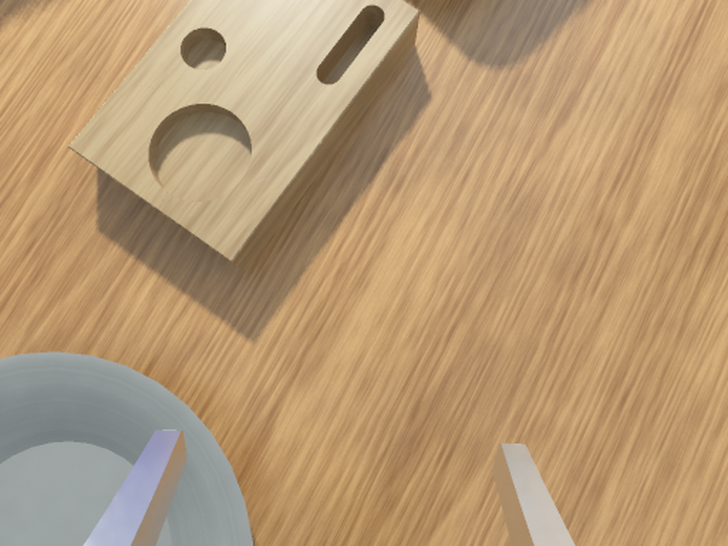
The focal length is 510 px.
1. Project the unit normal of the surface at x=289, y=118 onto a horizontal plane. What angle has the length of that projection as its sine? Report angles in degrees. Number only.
0
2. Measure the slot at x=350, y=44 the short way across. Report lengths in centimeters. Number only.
1
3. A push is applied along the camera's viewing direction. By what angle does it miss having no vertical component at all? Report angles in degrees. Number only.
81
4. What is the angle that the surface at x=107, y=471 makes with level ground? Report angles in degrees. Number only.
0
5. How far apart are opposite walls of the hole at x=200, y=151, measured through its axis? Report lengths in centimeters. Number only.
4
